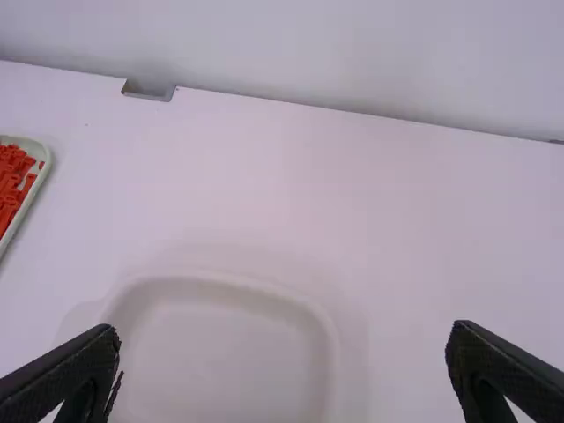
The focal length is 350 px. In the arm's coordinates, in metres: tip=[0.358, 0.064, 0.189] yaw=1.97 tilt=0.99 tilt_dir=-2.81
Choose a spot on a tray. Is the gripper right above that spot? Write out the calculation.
Tray: at (38, 172)
Spot straight below the gripper: (260, 393)
Gap right in the picture ≈ -0.244 m
Gap up in the picture ≈ 0.208 m
Picture right, in the arm's axes = (cos(yaw), sin(yaw)) = (cos(1.97), sin(1.97)) = (-0.389, 0.921)
Picture up, in the arm's axes = (-sin(yaw), cos(yaw)) = (-0.921, -0.389)
Move = gap right × picture right + gap up × picture up = -0.244 × (-0.389, 0.921) + 0.208 × (-0.921, -0.389) = (-0.097, -0.306) m
Target = tip + move = (0.358, 0.064) + (-0.097, -0.306) = (0.261, -0.242) m
Distance to move = √((-0.097)² + (-0.306)²) = 0.321 m
Lined up (within 0.02 m)? 0.321 ≥ 0.02, so no
